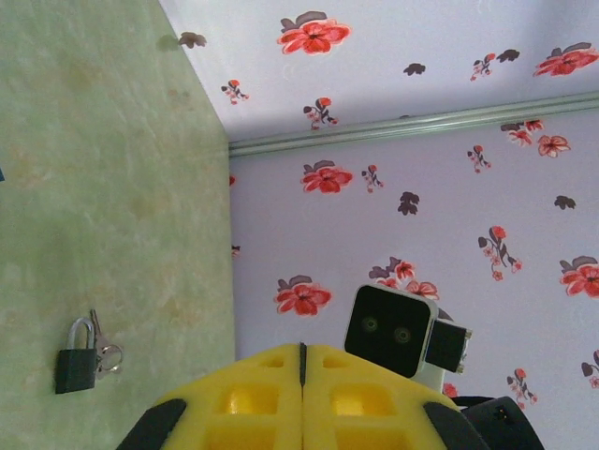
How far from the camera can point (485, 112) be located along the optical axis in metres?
0.842

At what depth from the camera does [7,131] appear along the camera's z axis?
234 mm

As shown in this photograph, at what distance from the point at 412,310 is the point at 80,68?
33.3cm

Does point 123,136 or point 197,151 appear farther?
point 197,151

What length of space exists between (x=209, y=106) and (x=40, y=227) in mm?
525

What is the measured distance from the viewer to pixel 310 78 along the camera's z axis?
0.701 metres

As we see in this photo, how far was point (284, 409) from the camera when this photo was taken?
0.061 meters

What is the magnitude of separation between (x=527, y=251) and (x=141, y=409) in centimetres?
75.9

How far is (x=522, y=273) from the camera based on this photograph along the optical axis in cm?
74.8

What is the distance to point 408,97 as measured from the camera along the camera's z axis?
78.4cm

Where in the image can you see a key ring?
(108, 354)

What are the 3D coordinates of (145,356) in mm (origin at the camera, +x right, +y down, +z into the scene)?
(-155, 133, 369)

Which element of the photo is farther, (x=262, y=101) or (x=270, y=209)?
(x=270, y=209)

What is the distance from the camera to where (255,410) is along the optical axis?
0.236ft

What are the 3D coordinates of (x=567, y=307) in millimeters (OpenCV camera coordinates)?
(530, 163, 720)

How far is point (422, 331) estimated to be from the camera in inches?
7.45

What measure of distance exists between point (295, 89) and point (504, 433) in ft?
2.136

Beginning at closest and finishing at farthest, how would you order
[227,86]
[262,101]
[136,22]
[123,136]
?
[123,136] → [136,22] → [227,86] → [262,101]
